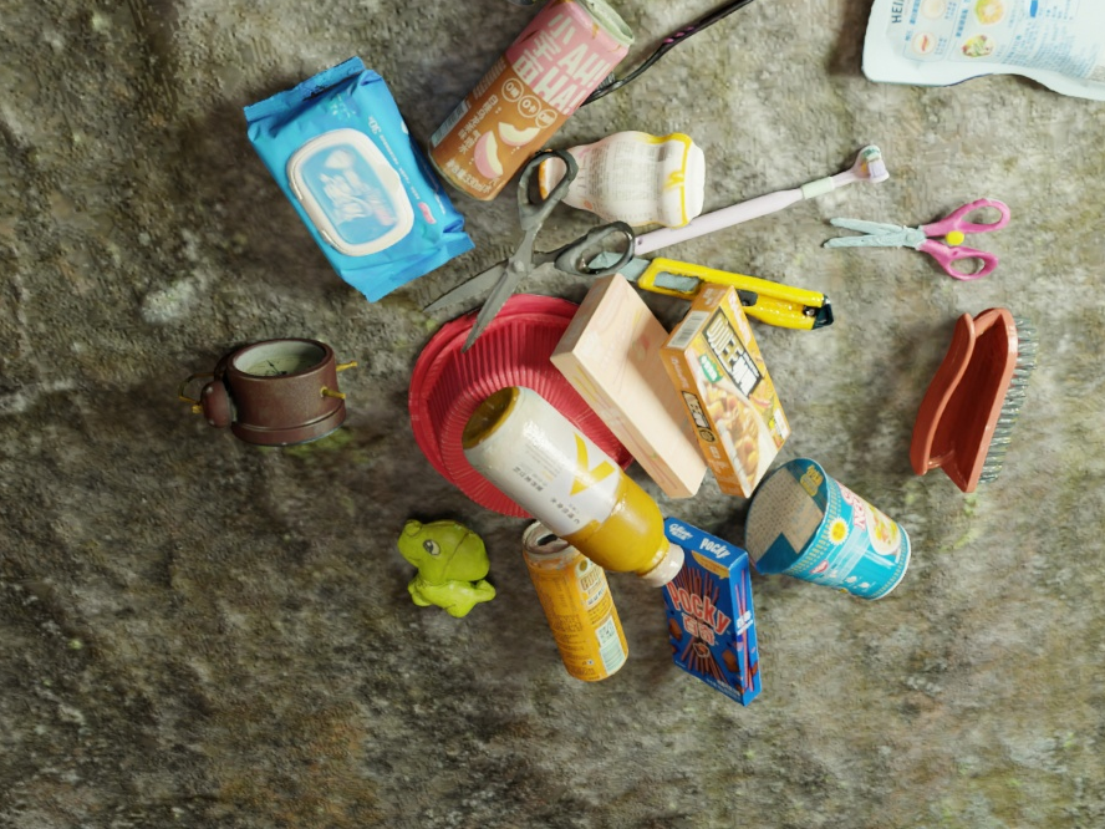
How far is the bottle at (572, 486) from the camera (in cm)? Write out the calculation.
Edge pixels: (478, 406), (677, 574)
Actual span ≈ 18.7 cm
Apparent span = √((677 − 478)² + (574 − 406)²) = 260 px
Focal length ≈ 1140 px
Depth = focal length × actual span ÷ apparent span = 1140 × 18.7 ÷ 260 = 82.0 cm
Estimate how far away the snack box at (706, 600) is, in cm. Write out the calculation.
Edge pixels: (667, 518), (747, 703)
Actual span ≈ 17.1 cm
Apparent span = √((747 − 667)² + (703 − 518)²) = 202 px
Depth = focal length × actual span ÷ apparent span = 1140 × 17.1 ÷ 202 = 96.5 cm
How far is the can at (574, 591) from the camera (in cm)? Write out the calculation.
Edge pixels: (537, 521), (598, 680)
Actual span ≈ 14.4 cm
Apparent span = √((598 − 537)² + (680 − 521)²) = 170 px
Depth = focal length × actual span ÷ apparent span = 1140 × 14.4 ÷ 170 = 96.6 cm
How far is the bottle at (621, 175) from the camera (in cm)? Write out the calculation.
Edge pixels: (537, 174), (705, 186)
Actual span ≈ 11.3 cm
Apparent span = √((705 − 537)² + (186 − 174)²) = 168 px
Depth = focal length × actual span ÷ apparent span = 1140 × 11.3 ÷ 168 = 76.7 cm
